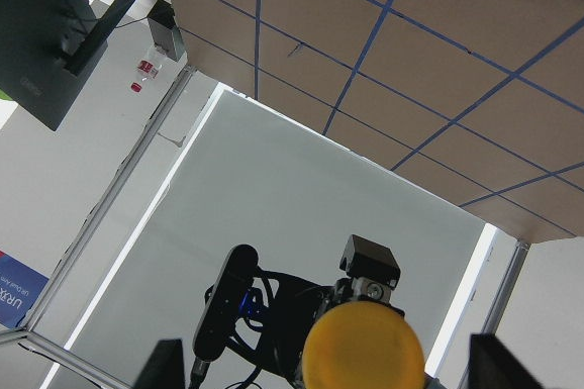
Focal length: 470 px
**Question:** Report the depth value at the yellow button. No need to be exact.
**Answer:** 143 millimetres

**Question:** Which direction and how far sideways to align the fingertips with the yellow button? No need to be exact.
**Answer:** 10 millimetres right

